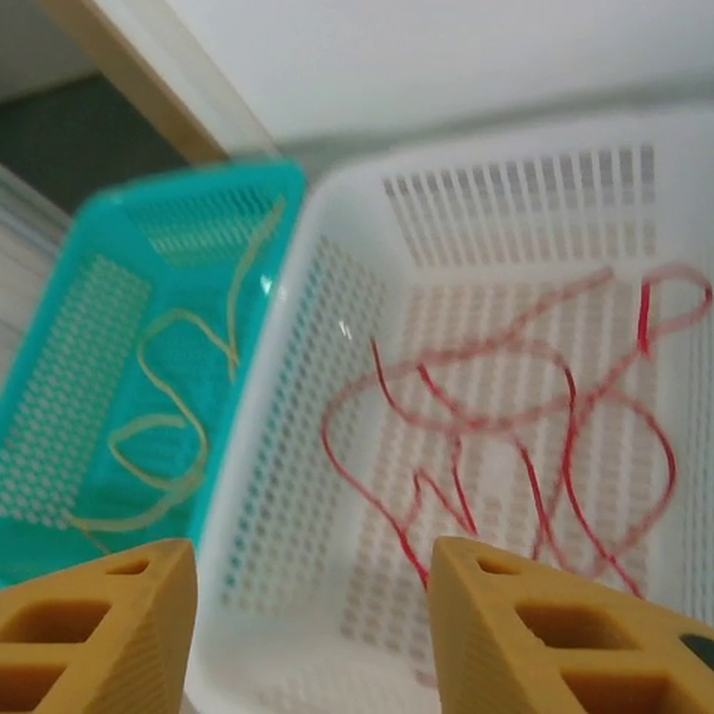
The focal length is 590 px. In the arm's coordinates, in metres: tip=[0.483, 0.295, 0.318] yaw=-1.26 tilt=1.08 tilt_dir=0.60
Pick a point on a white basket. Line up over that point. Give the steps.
White basket: at (427, 244)
Going straight down, the gripper lands at: (573, 660)
Gap right in the image ≈ -0.039 m
Gap up in the image ≈ 0.271 m
Image right, in the arm's axes = (cos(yaw), sin(yaw)) = (cos(-1.26), sin(-1.26)) = (0.306, -0.952)
Image up, in the arm's axes = (-sin(yaw), cos(yaw)) = (0.952, 0.306)
Move = gap right × image right + gap up × image up = -0.039 × (0.306, -0.952) + 0.271 × (0.952, 0.306) = (0.246, 0.120) m
New position = tip + move = (0.483, 0.295) + (0.246, 0.120) = (0.729, 0.415) m
Distance to move = √(0.246² + 0.120²) = 0.274 m
Already lined up (within 0.02 m)? 0.274 ≥ 0.02, so no
